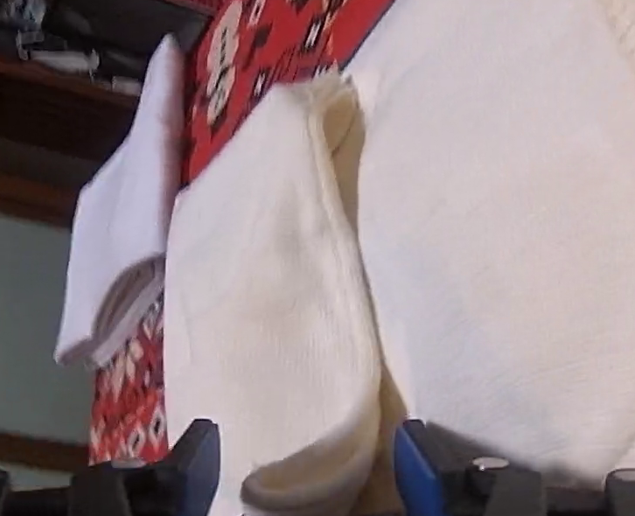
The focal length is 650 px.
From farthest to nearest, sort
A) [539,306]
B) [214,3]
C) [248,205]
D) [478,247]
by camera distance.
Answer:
1. [214,3]
2. [248,205]
3. [478,247]
4. [539,306]

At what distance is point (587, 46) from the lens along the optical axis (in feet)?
0.46

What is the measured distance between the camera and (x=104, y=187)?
0.64 metres

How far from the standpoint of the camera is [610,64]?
13.4 centimetres

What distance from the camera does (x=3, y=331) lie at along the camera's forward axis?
1.66 m

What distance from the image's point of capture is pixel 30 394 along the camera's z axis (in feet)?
5.29

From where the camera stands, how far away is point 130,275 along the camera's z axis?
480 mm

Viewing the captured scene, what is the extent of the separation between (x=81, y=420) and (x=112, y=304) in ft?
4.26

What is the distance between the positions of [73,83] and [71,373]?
950mm

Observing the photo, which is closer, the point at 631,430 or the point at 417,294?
the point at 631,430

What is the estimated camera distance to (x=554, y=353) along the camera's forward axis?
13.7 centimetres

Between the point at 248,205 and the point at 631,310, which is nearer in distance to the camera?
the point at 631,310

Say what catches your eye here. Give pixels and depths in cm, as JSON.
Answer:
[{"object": "white folded garment", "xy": [126, 217], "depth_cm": 50.3}]

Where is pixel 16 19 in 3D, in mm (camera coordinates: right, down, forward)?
(-1063, -855, 2026)

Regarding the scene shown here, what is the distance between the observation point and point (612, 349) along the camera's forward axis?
123 mm

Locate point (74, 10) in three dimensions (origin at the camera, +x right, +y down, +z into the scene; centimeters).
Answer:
(-93.6, -97.0, 227.6)

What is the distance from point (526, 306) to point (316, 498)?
69mm

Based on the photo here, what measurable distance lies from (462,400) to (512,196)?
0.05 metres
